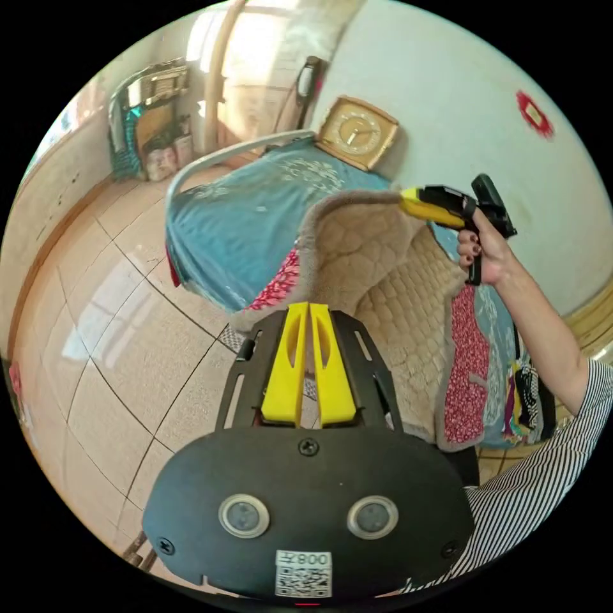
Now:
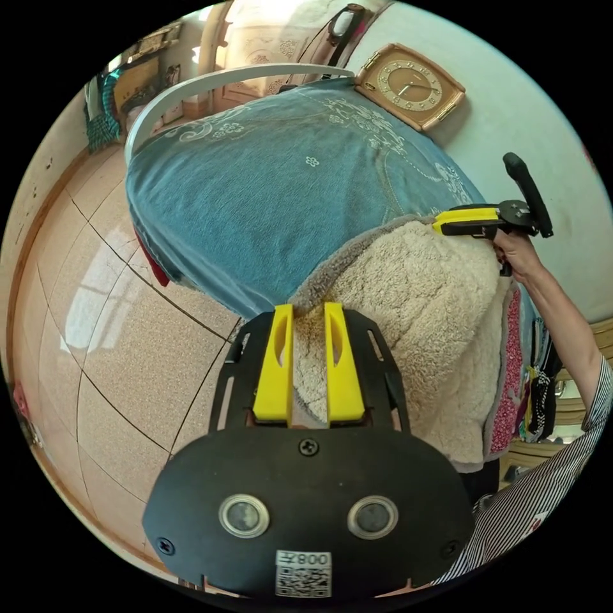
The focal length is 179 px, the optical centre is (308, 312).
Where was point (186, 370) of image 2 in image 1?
[181, 360]
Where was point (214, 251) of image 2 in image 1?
[209, 251]
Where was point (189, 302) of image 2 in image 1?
[191, 308]
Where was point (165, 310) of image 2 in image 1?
[172, 313]
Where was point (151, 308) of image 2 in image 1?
[159, 311]
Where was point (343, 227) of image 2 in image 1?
[269, 240]
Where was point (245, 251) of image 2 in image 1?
[222, 251]
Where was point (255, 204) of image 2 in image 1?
[229, 232]
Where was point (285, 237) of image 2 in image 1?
[239, 245]
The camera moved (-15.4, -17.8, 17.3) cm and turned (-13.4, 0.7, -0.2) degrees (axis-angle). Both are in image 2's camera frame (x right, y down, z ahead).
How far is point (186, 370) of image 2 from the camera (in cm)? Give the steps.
Same point in image 1: (181, 360)
Lens distortion: too large to triangulate
Depth ~ 62.0 cm
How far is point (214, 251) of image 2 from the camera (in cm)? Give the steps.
Same point in image 1: (209, 251)
Lens distortion: too large to triangulate
Depth ~ 18.8 cm
